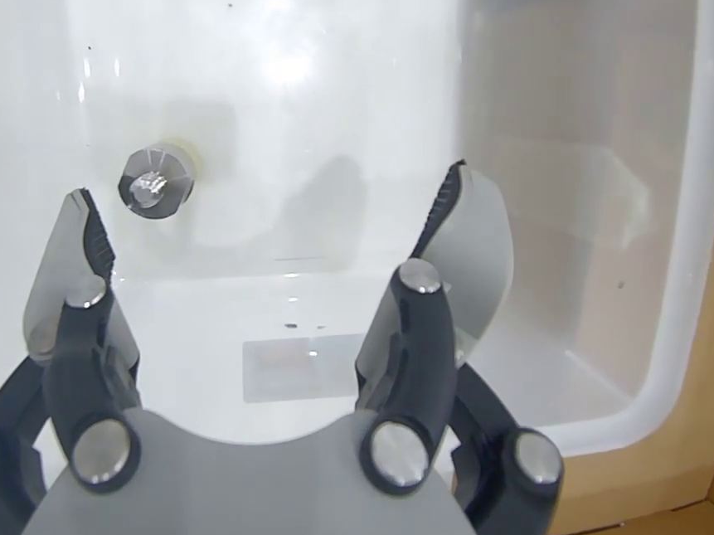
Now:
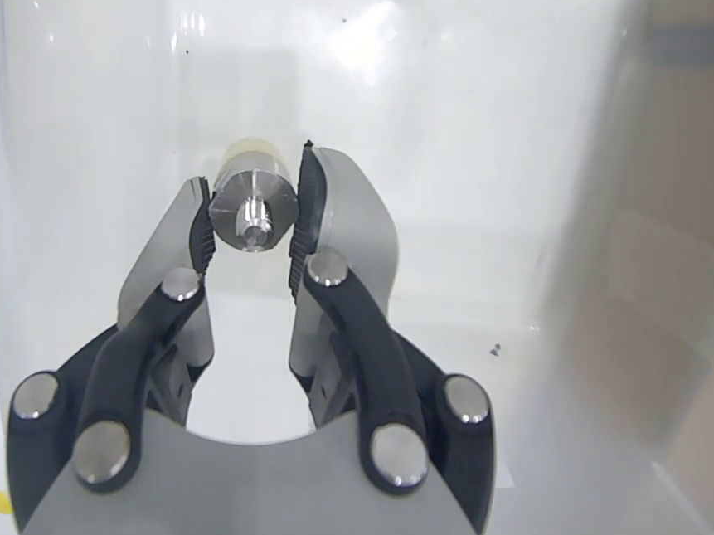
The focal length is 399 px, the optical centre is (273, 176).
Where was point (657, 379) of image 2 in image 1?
[548, 274]
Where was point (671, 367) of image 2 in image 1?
[556, 258]
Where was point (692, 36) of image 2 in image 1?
out of view
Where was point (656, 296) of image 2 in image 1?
[532, 202]
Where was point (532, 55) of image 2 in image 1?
[397, 18]
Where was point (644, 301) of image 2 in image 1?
[525, 210]
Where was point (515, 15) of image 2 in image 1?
out of view
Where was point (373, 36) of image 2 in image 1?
[258, 17]
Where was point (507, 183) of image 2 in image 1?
[399, 134]
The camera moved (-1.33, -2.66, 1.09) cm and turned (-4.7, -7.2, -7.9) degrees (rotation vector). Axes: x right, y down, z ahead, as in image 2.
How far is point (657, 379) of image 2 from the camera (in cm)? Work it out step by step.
Same point in image 1: (548, 274)
Lens distortion: too large to triangulate
Depth ≈ 11.6 cm
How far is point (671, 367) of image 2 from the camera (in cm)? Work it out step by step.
Same point in image 1: (556, 258)
Lens distortion: too large to triangulate
Depth ≈ 11.1 cm
